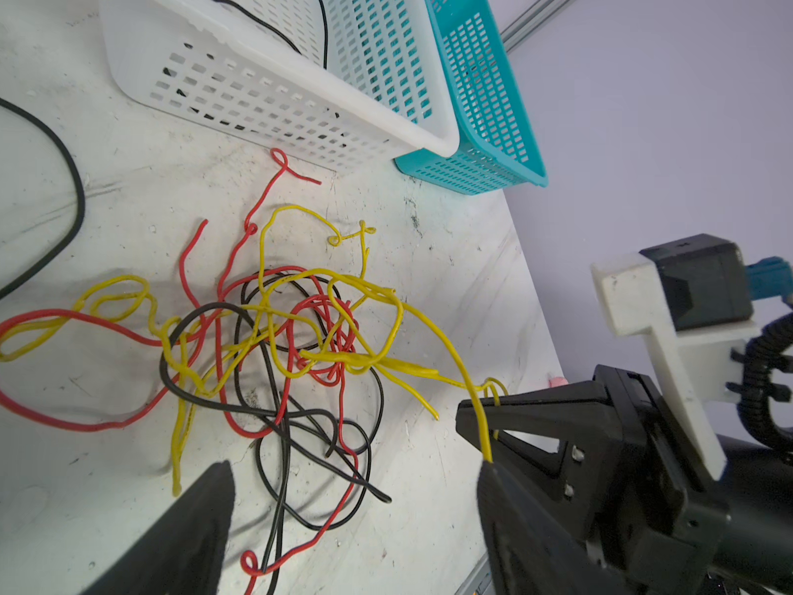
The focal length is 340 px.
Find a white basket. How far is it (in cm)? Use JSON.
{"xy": [198, 63], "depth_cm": 17.4}
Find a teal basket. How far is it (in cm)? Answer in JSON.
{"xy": [495, 159], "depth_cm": 34.9}
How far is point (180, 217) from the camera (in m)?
0.212
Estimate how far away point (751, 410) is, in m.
0.147
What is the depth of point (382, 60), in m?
0.327
